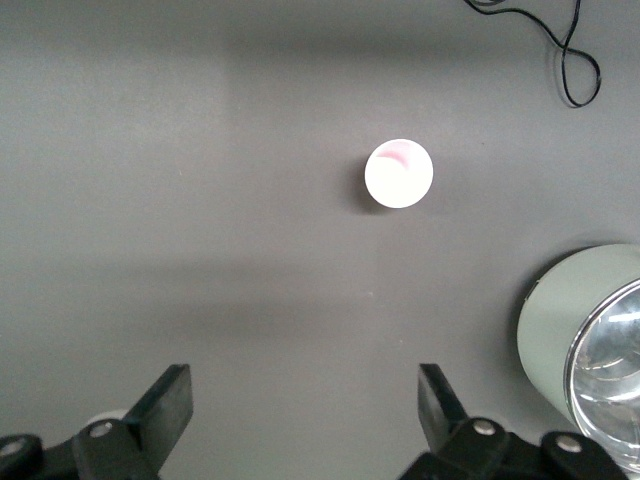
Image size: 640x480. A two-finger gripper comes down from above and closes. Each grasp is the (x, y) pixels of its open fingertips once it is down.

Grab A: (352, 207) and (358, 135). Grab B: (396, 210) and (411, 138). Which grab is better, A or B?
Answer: B

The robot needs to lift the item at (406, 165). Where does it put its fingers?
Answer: [[395, 209], [405, 137]]

